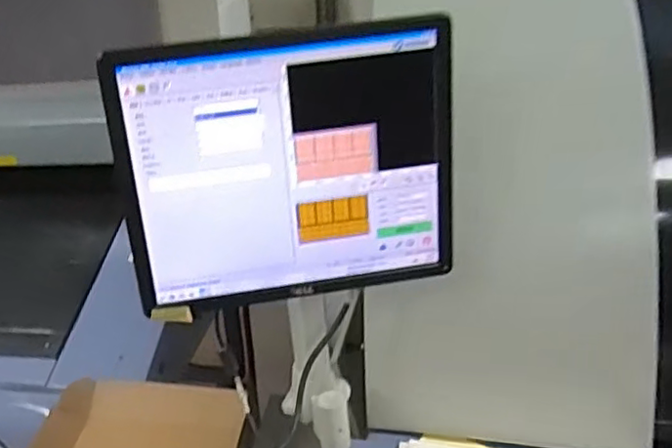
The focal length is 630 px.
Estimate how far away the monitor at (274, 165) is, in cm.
70.1
